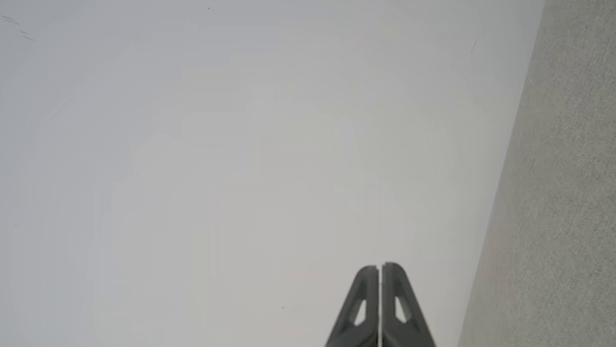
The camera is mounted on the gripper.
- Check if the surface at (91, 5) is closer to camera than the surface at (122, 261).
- yes
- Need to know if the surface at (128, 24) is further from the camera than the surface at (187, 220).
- no
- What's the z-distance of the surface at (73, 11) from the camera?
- 555mm
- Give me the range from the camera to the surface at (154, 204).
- 648mm
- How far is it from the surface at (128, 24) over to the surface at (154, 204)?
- 266mm
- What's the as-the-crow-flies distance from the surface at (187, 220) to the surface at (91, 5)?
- 325mm
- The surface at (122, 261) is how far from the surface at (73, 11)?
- 390mm
